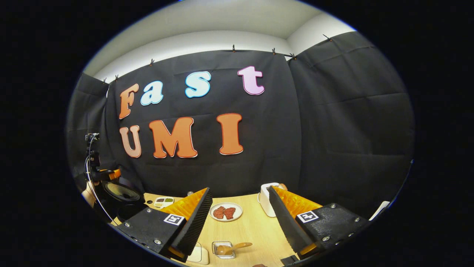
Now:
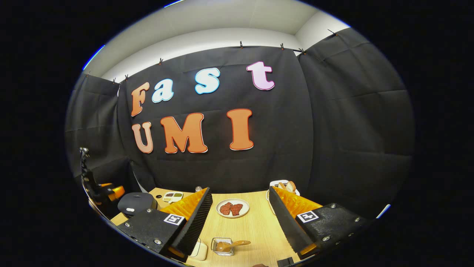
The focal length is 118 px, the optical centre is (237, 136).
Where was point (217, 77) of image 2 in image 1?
[208, 80]
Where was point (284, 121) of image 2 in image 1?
[273, 125]
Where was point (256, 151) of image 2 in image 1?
[246, 155]
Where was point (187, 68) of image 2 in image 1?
[178, 70]
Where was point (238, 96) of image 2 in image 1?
[228, 100]
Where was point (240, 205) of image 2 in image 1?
[233, 209]
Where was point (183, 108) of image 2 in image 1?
[172, 112]
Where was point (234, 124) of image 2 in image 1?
[224, 129]
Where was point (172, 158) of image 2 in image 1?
[161, 163]
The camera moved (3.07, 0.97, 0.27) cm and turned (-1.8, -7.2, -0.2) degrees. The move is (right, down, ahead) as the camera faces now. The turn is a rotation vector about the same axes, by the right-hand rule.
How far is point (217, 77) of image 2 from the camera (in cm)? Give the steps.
Match in image 1: (208, 80)
Lens distortion: too large to triangulate
Estimated depth ≈ 74.6 cm
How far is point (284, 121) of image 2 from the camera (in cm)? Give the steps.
Match in image 1: (273, 125)
Lens distortion: small
Corrected for the turn = (273, 125) rotated by (1.8, 7.2, 0.2) degrees = (290, 121)
Disparity in x = 290 − 284 = 6 px, too small to triangulate
Estimated depth ≈ 76.4 cm
